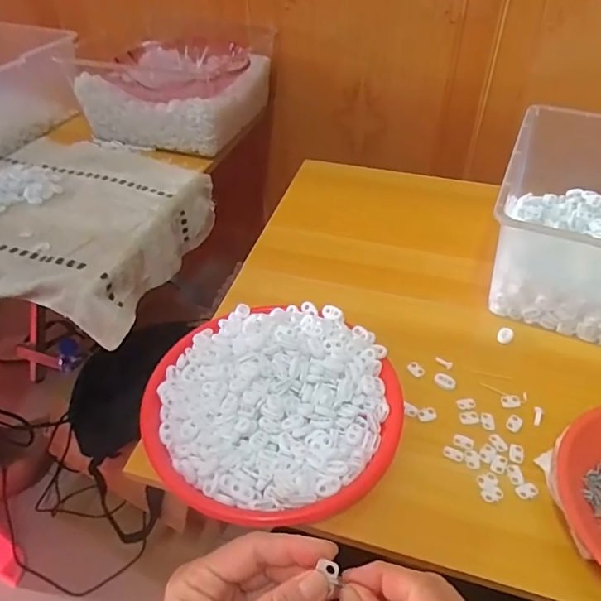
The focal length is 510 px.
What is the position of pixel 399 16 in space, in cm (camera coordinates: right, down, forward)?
(15.9, -45.8, 81.7)

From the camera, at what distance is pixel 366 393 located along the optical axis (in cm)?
49.2

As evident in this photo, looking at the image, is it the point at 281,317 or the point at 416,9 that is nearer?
the point at 281,317

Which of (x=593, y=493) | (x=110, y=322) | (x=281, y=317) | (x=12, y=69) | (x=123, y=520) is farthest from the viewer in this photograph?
(x=123, y=520)

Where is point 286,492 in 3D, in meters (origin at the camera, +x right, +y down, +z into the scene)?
(-0.011, 0.158, 0.416)

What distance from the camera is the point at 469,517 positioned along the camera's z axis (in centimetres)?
43.2

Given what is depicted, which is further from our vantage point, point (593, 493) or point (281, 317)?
point (281, 317)

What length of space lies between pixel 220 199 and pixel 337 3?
44.6cm

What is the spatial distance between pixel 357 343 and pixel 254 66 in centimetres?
58.8

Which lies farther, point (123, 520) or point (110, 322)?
point (123, 520)

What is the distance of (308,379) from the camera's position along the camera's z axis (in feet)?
1.621

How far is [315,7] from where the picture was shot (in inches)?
33.62

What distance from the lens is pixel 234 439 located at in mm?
448

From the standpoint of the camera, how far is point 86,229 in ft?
2.238

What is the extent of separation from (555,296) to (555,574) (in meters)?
0.273

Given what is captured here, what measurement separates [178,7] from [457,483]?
90.5cm

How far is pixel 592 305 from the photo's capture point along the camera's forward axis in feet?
1.756

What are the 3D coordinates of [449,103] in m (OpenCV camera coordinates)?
(0.261, -0.346, 0.893)

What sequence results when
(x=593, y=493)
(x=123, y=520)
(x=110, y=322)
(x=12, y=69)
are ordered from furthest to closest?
(x=123, y=520) > (x=12, y=69) > (x=110, y=322) > (x=593, y=493)

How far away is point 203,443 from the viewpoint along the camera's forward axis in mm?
445

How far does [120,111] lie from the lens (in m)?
0.815

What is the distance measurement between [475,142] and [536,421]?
1.988 ft

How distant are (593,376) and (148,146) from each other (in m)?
0.737
